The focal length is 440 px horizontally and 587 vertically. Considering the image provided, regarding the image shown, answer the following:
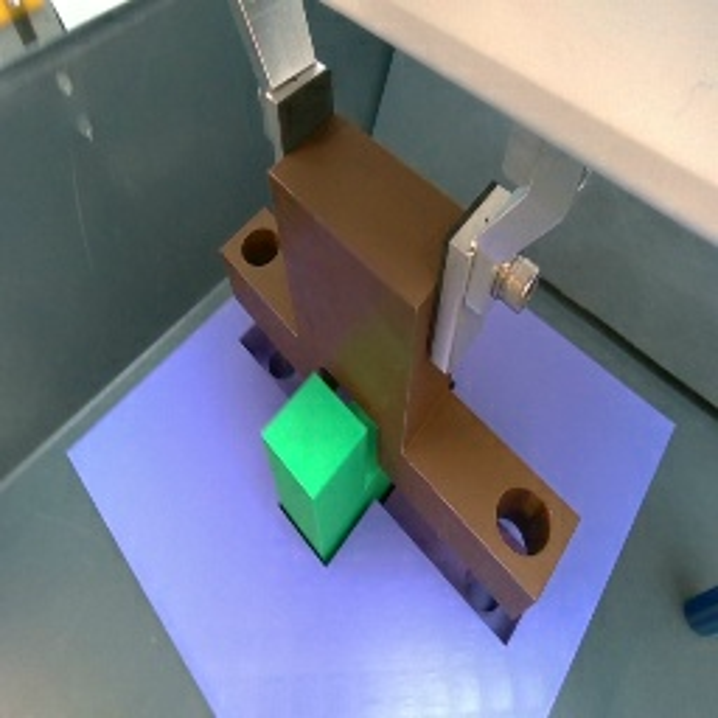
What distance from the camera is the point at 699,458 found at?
283 mm

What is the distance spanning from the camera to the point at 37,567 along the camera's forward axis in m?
0.253

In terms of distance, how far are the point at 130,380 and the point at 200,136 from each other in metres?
0.138

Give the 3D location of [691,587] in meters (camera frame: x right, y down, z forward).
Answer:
(0.195, 0.099, 0.249)

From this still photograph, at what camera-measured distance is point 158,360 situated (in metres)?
0.317

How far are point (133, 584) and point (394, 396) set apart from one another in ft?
0.630

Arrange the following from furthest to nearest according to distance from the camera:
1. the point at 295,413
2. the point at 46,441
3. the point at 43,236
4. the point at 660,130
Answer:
the point at 46,441 > the point at 43,236 > the point at 295,413 > the point at 660,130

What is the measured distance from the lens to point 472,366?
0.250 metres

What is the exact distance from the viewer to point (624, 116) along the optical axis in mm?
60

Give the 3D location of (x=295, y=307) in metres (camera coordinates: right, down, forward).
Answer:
(-0.023, -0.016, 0.180)

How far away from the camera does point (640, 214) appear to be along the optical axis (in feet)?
0.996

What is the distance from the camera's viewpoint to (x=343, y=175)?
5.33 inches

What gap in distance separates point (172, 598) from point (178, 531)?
0.023 m

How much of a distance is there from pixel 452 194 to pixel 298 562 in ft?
0.883

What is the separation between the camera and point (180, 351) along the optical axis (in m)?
0.256

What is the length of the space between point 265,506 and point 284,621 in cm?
4.2

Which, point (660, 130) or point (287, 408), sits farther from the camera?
point (287, 408)

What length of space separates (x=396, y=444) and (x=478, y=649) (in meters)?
0.079

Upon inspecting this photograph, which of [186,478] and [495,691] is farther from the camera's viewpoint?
[186,478]

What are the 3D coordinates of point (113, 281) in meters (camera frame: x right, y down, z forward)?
(-0.159, -0.039, 0.292)

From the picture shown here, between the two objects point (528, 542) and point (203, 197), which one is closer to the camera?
point (528, 542)

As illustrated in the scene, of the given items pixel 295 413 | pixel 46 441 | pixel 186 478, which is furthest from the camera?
pixel 46 441

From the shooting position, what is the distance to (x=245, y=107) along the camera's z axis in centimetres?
31.9
